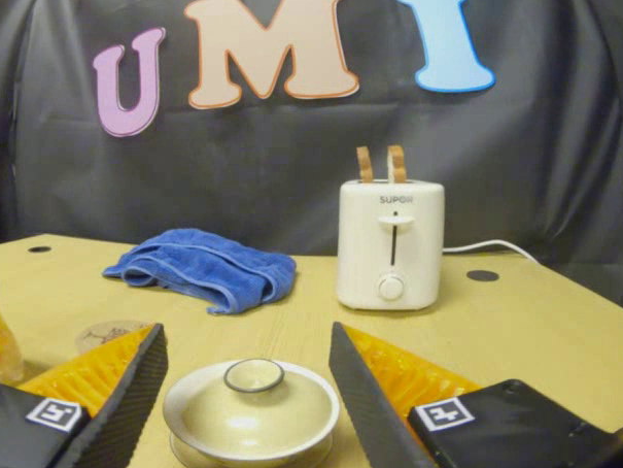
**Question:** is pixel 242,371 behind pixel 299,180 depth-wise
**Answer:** No

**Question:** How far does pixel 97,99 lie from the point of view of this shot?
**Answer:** Roughly 75.5 centimetres

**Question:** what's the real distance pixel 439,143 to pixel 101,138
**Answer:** Roughly 91.0 centimetres

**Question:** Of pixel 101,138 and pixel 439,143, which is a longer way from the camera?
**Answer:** Pixel 101,138

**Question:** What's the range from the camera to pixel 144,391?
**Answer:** Roughly 10.1 centimetres

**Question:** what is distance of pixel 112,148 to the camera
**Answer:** Roughly 78.6 centimetres

